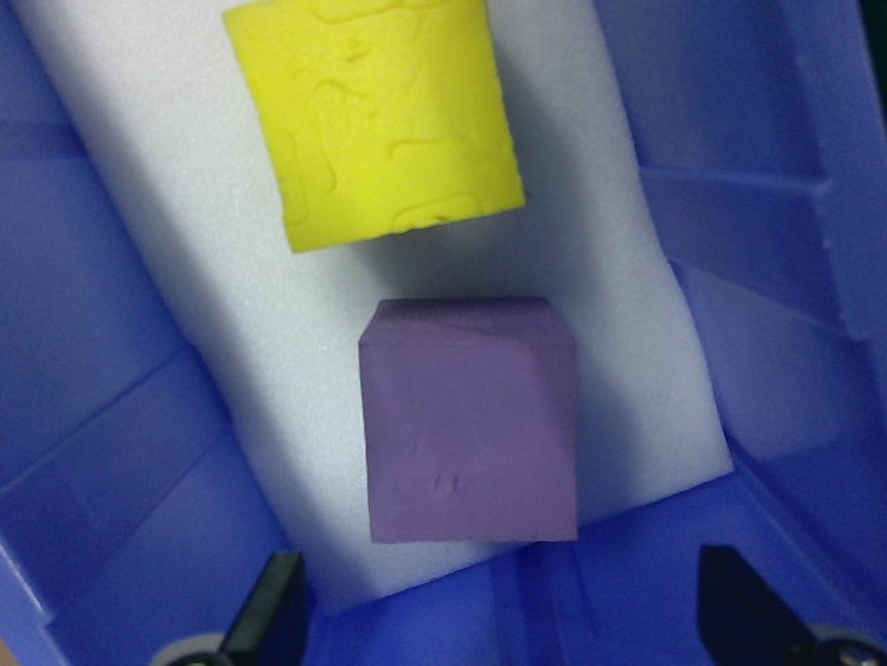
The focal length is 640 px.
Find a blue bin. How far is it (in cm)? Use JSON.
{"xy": [140, 530], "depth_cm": 17.3}
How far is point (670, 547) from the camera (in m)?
0.223
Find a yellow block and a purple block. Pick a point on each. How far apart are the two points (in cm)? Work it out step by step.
Yellow block: pixel (377, 93), depth ≈ 15.2 cm
Purple block: pixel (469, 382), depth ≈ 16.6 cm
Offset across the image ≈ 7.3 cm
Depth offset = 16.6 − 15.2 = 1.4 cm
Distance = √(offset across the image² + depth offset²) = √(7.3² + 1.4²) = 7.4 cm
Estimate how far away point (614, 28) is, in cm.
18.7
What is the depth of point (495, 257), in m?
0.218
